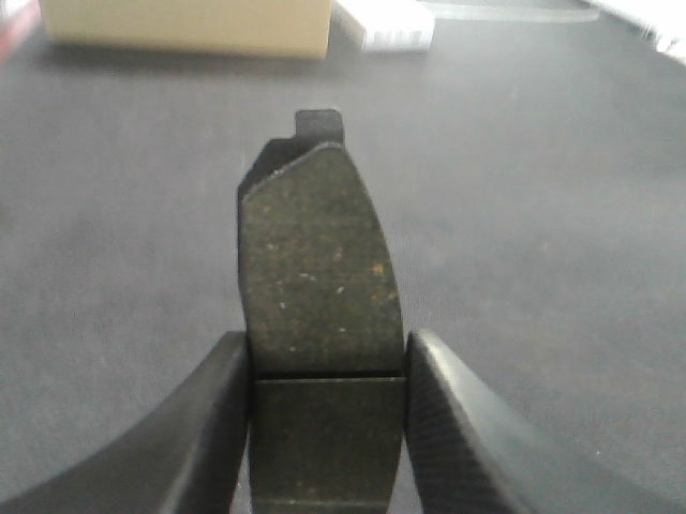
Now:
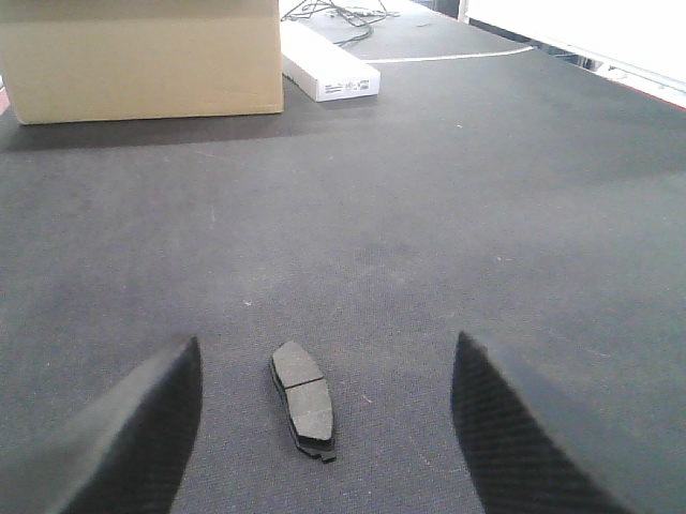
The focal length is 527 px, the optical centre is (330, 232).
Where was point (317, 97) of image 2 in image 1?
[364, 48]
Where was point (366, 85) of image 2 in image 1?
[417, 38]
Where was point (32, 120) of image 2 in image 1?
[63, 37]
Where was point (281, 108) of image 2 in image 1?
[324, 56]
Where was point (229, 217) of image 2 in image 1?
hidden
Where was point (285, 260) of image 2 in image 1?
hidden
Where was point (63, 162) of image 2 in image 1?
[93, 85]
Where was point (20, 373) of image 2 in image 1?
[28, 308]
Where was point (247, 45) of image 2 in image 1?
out of view
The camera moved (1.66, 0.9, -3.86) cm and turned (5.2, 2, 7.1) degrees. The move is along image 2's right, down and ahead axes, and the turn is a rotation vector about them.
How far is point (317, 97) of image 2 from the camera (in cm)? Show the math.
In image 1: (364, 48)
Lens distortion: small
With the camera's turn undone = (364, 48) rotated by (-5.2, -2, -7.1) degrees = (325, 99)
Shift in x = 325 − 317 = 8 px, too small to triangulate
Estimated depth ≈ 103.7 cm
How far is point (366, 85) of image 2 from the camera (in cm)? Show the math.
In image 1: (417, 38)
Lens distortion: small
With the camera's turn undone = (417, 38) rotated by (-5.2, -2, -7.1) degrees = (375, 84)
Shift in x = 375 − 366 = 9 px, too small to triangulate
Estimated depth ≈ 106.3 cm
